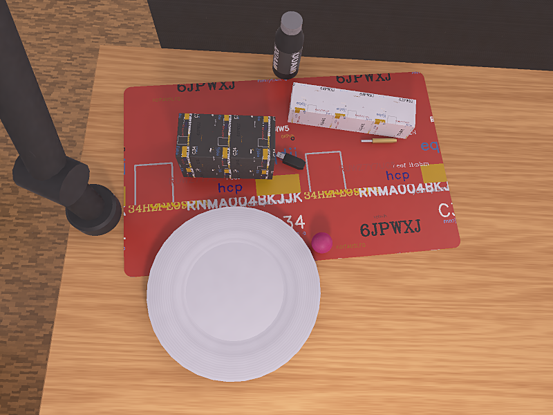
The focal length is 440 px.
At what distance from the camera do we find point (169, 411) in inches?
22.24

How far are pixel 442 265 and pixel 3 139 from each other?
1.637m

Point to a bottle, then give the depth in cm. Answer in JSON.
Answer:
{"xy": [288, 45], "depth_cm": 63.5}

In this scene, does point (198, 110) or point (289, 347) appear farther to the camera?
point (198, 110)

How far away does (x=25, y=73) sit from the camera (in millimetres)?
356

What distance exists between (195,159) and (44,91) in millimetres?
1415

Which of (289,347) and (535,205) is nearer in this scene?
(289,347)

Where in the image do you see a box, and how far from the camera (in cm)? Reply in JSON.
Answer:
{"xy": [352, 111], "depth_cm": 65.7}

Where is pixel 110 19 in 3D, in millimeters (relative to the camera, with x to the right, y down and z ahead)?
(-687, -779, 1813)

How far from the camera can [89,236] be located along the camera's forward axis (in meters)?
0.624

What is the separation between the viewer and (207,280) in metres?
0.609

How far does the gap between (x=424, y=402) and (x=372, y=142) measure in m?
0.377

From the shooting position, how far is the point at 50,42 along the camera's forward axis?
176.3 cm

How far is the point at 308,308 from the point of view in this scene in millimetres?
597

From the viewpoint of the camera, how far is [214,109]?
69.0cm

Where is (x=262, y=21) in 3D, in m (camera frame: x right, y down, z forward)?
(-0.035, -0.466, 1.096)

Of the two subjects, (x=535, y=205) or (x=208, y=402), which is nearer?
(x=208, y=402)

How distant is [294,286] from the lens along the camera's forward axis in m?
0.609

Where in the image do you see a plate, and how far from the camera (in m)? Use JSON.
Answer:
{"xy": [233, 294], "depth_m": 0.606}

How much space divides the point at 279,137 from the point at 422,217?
24.9 centimetres
